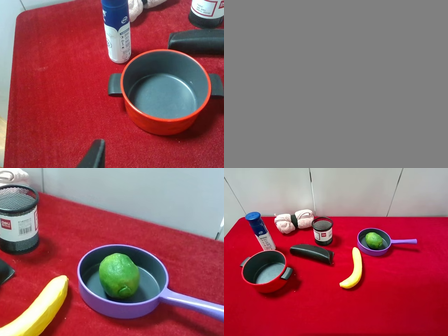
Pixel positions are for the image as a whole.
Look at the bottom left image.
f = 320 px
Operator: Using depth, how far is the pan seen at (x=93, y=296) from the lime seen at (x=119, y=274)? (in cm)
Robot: About 5.1cm.
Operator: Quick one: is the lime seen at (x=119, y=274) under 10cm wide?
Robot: Yes.
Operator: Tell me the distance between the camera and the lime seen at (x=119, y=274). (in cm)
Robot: About 48.5cm.
